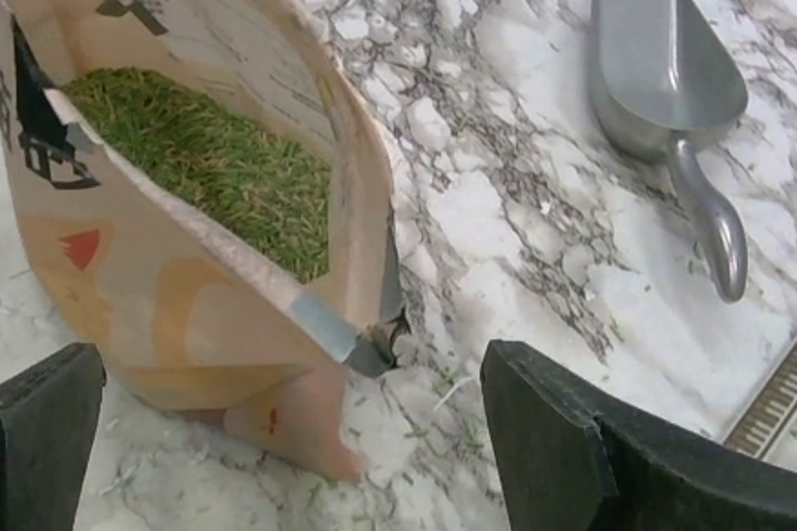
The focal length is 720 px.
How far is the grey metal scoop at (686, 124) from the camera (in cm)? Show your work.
Real size: about 7.2 cm
Edges: (637, 158), (744, 86)
Size in the image = sqrt((744 - 637)^2 + (158 - 86)^2) = 129 px
Depth = focal length * real size / size in the image = 720 * 7.2 / 129 = 40.2 cm
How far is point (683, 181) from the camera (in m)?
0.359
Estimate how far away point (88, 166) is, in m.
0.176
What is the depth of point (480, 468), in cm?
31.7
